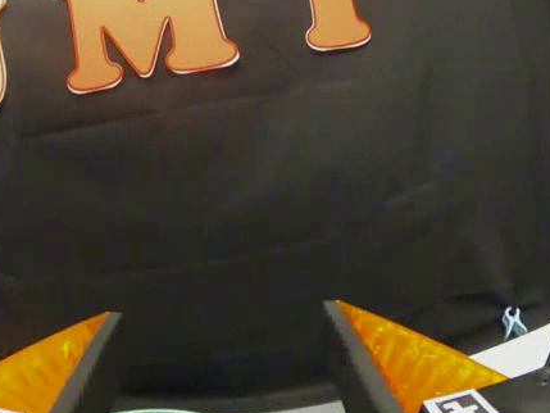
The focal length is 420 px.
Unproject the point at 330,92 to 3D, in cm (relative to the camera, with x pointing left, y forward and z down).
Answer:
(-12.8, 87.2, -27.9)

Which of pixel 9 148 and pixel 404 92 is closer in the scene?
pixel 9 148

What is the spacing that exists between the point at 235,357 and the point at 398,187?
666mm

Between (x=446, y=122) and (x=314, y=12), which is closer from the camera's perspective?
(x=314, y=12)

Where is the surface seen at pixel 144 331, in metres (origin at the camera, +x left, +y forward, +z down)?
(0.325, 0.997, 0.385)

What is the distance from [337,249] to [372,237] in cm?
9.4

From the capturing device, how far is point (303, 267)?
1.001 m

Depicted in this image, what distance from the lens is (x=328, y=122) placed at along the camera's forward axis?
890mm

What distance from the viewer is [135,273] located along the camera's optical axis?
3.050 ft

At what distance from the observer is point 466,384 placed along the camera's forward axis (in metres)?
0.094

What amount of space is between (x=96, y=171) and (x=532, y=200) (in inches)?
48.42

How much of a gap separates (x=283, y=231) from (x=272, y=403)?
2.322ft

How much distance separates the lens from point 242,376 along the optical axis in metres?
1.118

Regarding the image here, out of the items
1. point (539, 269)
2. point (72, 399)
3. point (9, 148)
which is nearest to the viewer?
point (72, 399)

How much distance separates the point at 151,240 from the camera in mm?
903

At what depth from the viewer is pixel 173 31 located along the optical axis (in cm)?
75.4

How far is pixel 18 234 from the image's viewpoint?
0.841 meters

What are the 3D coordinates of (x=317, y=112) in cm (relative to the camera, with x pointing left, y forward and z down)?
(-9.7, 87.8, -23.1)

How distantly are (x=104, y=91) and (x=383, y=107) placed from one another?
630 mm

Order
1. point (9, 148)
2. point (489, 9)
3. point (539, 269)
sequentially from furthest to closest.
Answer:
1. point (539, 269)
2. point (489, 9)
3. point (9, 148)

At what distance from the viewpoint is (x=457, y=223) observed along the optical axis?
3.467ft

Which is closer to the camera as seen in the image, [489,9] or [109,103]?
[109,103]

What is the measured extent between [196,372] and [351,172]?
0.761 meters
